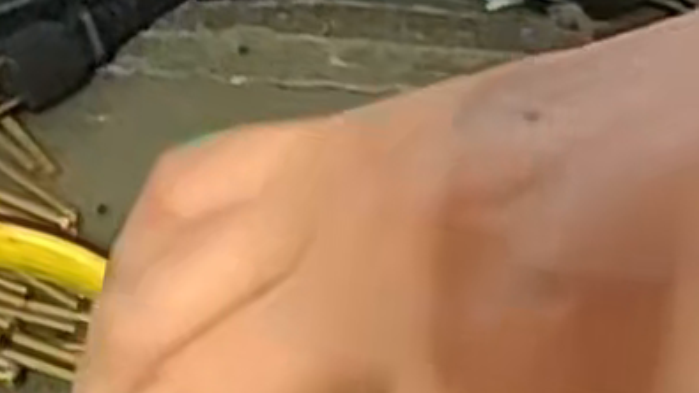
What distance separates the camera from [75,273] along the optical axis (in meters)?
0.312

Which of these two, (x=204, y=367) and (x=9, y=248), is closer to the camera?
(x=204, y=367)

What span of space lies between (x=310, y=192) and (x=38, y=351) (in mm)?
148

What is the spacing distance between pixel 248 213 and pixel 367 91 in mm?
204

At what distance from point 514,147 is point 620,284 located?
2.6 cm

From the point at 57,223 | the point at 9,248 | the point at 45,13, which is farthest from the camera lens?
the point at 45,13

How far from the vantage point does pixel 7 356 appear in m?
0.307

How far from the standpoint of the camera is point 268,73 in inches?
15.37

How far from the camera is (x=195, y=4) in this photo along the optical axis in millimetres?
419

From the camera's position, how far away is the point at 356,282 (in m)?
0.172

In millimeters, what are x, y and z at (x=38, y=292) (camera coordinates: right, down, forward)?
(-80, 25, 321)

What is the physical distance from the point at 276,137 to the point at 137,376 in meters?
0.044

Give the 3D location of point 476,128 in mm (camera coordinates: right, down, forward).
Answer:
(18, -10, 184)

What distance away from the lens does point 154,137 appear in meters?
0.371

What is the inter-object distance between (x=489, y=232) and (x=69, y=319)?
0.175 metres

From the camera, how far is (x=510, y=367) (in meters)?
0.161

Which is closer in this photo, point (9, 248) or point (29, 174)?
point (9, 248)

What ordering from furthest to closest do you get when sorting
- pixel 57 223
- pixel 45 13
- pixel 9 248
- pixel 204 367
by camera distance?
pixel 45 13
pixel 57 223
pixel 9 248
pixel 204 367

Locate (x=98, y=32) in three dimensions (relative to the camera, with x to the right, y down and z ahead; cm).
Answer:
(-7.8, -5.0, 39.3)

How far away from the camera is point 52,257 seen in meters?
0.312

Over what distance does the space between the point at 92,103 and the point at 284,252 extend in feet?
0.714

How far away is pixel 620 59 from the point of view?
0.195 meters

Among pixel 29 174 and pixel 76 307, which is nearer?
pixel 76 307
